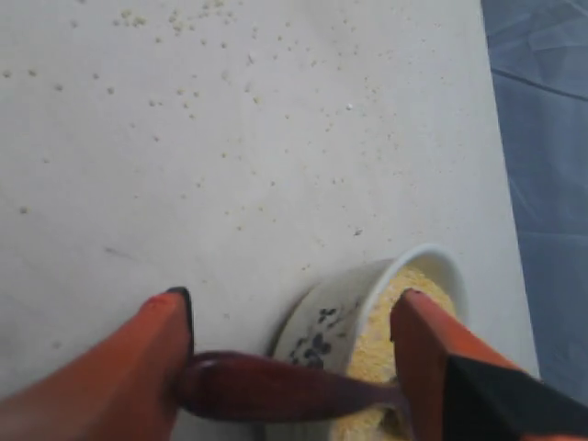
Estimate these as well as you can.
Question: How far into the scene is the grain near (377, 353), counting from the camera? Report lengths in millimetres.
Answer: That's 171 mm.

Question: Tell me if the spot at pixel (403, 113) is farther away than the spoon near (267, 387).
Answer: yes

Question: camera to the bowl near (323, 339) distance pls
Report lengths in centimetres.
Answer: Roughly 15.5 cm from the viewpoint.

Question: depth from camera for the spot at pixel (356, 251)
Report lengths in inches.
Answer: About 9.5 in.

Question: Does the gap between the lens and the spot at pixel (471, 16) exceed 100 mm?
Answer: yes

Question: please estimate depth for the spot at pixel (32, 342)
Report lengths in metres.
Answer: Around 0.121 m.

